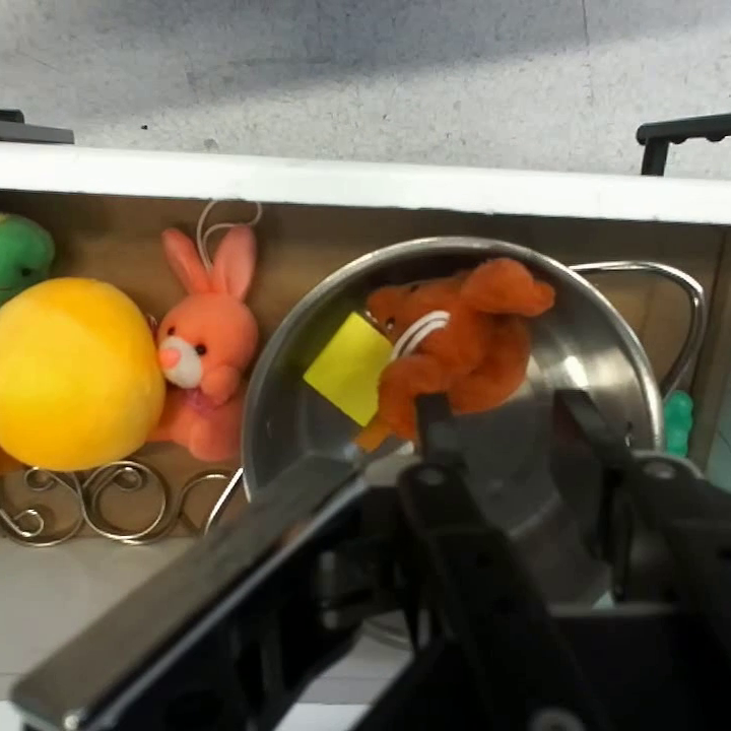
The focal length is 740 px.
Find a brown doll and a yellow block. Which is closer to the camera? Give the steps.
Brown doll: pixel (452, 321), depth ~ 21.4 cm
Yellow block: pixel (343, 372), depth ~ 24.7 cm
Comparison: 21.4 < 24.7
Answer: brown doll
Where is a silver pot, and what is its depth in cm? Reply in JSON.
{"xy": [587, 351], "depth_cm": 25.7}
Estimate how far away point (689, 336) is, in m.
0.288
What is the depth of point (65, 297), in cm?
23.7
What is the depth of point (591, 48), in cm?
74.4
